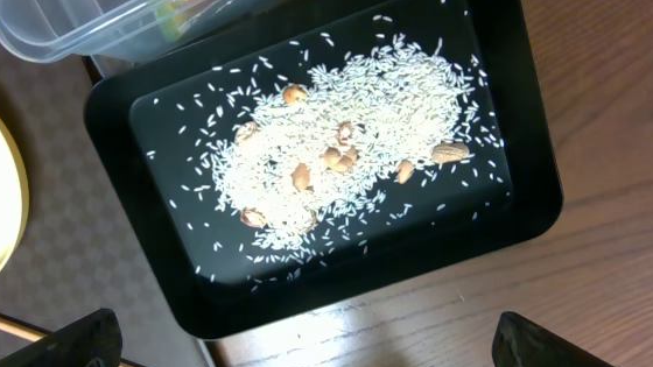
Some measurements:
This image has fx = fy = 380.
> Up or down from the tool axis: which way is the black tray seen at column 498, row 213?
down
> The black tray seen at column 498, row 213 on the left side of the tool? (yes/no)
no
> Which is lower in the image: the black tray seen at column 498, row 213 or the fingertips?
the fingertips
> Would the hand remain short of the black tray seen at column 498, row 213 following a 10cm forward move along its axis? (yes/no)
yes
